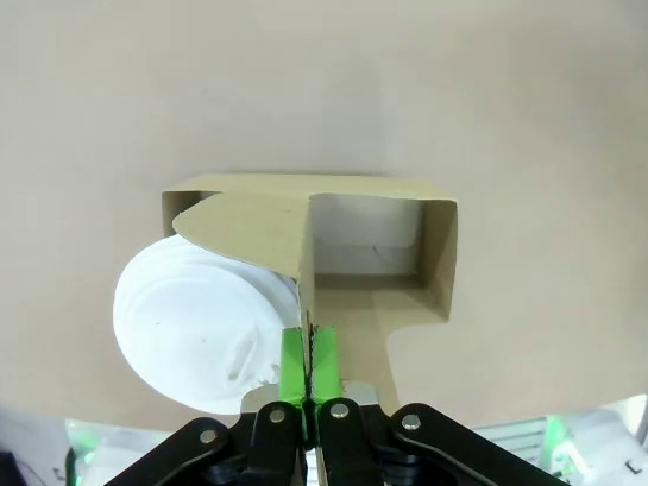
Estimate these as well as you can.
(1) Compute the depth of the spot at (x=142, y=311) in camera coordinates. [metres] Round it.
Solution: 0.25 metres
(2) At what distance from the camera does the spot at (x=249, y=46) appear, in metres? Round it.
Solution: 0.40 metres
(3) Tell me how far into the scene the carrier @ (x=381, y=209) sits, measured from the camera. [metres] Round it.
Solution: 0.43 metres
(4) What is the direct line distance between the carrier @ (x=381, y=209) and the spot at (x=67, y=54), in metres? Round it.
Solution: 0.39 metres
